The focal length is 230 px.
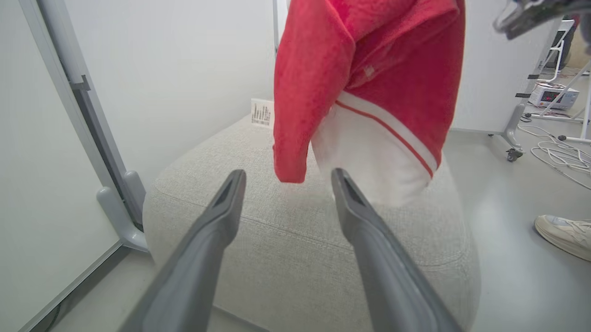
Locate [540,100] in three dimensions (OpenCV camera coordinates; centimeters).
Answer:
(182.3, -44.2, 159.4)

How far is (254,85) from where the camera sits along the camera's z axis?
1.20 m

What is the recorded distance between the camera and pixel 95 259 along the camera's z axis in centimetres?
56.1

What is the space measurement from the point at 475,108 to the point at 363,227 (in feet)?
4.79

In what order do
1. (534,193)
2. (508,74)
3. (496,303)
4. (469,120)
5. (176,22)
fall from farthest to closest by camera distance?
1. (469,120)
2. (508,74)
3. (534,193)
4. (176,22)
5. (496,303)

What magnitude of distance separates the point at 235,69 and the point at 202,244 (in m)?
1.08

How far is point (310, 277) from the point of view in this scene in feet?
0.95

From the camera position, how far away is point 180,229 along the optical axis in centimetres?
36.4

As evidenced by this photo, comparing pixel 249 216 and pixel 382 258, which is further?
pixel 249 216

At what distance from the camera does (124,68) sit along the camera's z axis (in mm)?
567

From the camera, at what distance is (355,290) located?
0.890ft

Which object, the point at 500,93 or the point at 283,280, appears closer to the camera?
the point at 283,280

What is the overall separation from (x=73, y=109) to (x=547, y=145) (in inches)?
82.92

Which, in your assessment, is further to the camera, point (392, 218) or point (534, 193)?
point (534, 193)

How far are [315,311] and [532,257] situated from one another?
0.73 meters

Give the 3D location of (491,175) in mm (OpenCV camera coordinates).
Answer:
(866, 71, 980)

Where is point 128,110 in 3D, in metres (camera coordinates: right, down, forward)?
(-0.454, -0.133, 0.599)

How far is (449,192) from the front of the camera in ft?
1.13

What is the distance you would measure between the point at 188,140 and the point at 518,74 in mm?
1514

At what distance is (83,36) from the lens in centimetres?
46.7

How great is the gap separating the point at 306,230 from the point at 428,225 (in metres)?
0.16

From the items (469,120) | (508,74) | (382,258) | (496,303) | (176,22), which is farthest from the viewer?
(469,120)

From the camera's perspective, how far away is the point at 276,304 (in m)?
0.33
